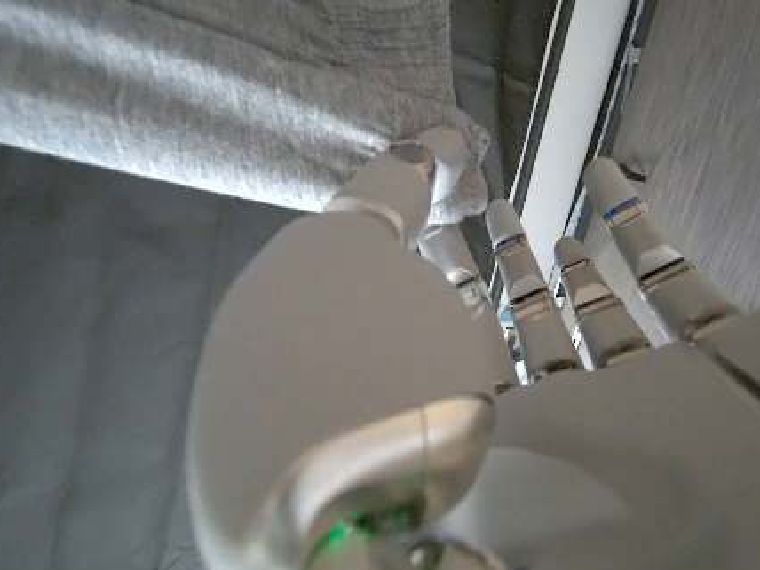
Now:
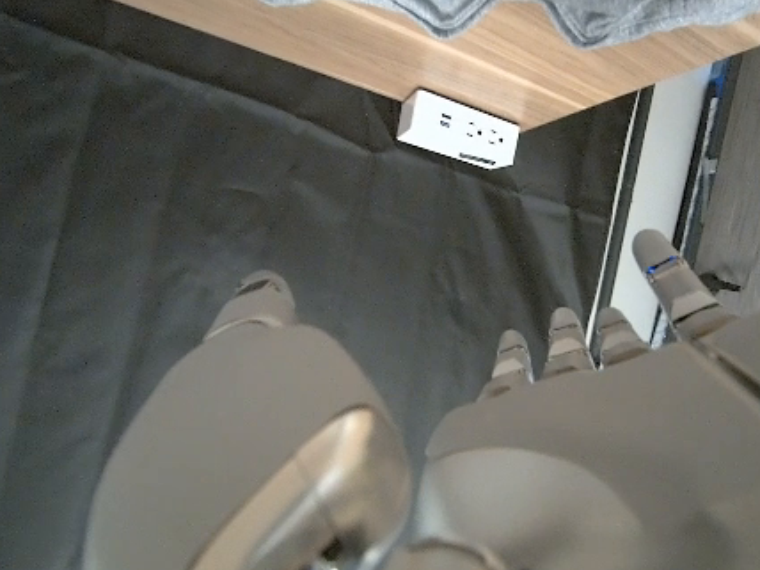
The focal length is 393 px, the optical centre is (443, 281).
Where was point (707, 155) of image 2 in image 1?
[633, 43]
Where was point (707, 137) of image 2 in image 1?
[636, 23]
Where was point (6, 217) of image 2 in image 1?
out of view
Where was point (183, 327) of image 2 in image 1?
[24, 194]
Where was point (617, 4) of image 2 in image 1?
out of view
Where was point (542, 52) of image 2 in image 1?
out of view
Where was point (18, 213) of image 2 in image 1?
out of view
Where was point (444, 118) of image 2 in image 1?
out of view
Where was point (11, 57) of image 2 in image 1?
out of view
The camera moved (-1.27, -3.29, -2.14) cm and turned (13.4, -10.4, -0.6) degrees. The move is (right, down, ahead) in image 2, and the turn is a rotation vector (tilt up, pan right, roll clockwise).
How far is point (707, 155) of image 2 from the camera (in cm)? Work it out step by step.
Same point in image 1: (633, 43)
Lens distortion: small, but non-square pixels can throw off triangulation
Depth ≈ 159.0 cm
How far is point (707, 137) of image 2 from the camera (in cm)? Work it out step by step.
Same point in image 1: (636, 23)
Lens distortion: small, but non-square pixels can throw off triangulation
Depth ≈ 160.7 cm
